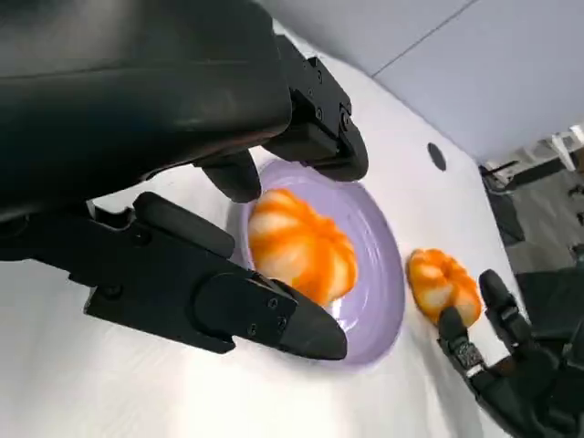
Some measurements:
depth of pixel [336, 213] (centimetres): 38.1
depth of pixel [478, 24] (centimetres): 51.4
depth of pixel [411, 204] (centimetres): 51.0
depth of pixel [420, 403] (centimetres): 35.4
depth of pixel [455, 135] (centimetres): 72.2
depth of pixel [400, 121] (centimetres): 61.0
